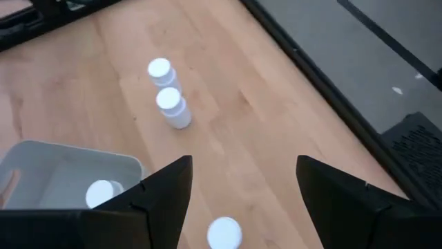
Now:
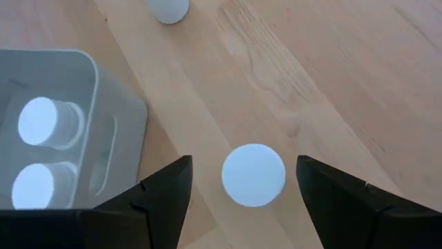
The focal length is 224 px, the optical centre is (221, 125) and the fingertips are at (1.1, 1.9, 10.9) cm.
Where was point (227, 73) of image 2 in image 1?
[213, 165]
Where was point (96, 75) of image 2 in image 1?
[142, 172]
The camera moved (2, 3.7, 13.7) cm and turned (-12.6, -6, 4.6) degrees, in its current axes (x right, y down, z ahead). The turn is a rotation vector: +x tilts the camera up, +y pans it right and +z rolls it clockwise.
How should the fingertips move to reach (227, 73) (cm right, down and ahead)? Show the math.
Match in image 1: (213, 165)
Lens distortion: small
Corrected for the turn = (213, 165) rotated by (12.6, 6, -4.6) degrees = (238, 115)
Disparity in y = 115 - 73 = 42 px
Pixels from centre = 115 - 125 = -10 px
Depth = (focal length · move down - pixels from centre · move ahead) / disparity = (224 · 3.7 - (-10) · 13.7) / 42 = (828.8 - (-137)) / 42 = 965.8 / 42 = 23.0 cm
Right of the camera = (x - centre x) · depth / focal length = (227 - 221) · 23.0 / 224 = 0.6 cm
Down from the camera = (y - centre y) · depth / focal length = (73 - 125) · 23.0 / 224 = -5.3 cm
From the fingertips = (right, down, depth) - fingertips = (0.6, -5.3, 23.0) - (1.1, 1.9, 10.9) = (-0.5, -7.2, 12.1) cm
Between the fingers? no
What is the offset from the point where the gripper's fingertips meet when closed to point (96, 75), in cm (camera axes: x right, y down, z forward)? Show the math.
Match in image 1: (142, 172)
Lens distortion: small
Corrected for the turn = (142, 172) rotated by (12.6, 6, -4.6) degrees = (171, 126)
Disparity in x = 171 - 96 = 75 px
Pixels from centre = 171 - 221 = -50 px
Depth = (focal length · move right - pixels from centre · move ahead) / disparity = (224 · 2 - (-50) · 13.7) / 75 = (448 - (-685)) / 75 = 1133 / 75 = 15.1 cm
Right of the camera = (x - centre x) · depth / focal length = (96 - 221) · 15.1 / 224 = -8.4 cm
Down from the camera = (y - centre y) · depth / focal length = (75 - 125) · 15.1 / 224 = -3.4 cm
From the fingertips = (right, down, depth) - fingertips = (-8.4, -3.4, 15.1) - (1.1, 1.9, 10.9) = (-9.5, -5.3, 4.2) cm
Between the fingers? no
